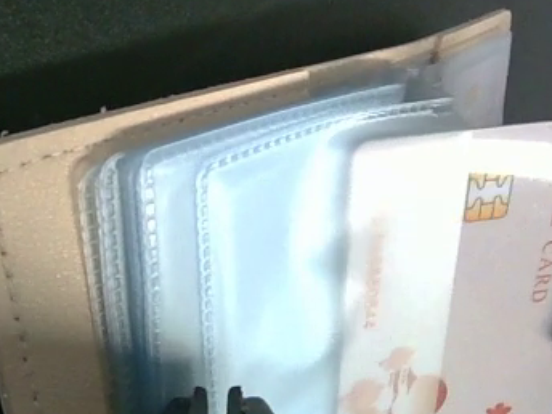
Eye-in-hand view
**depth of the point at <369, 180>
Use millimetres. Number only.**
106

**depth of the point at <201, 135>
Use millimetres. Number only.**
90

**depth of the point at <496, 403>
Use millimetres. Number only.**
141

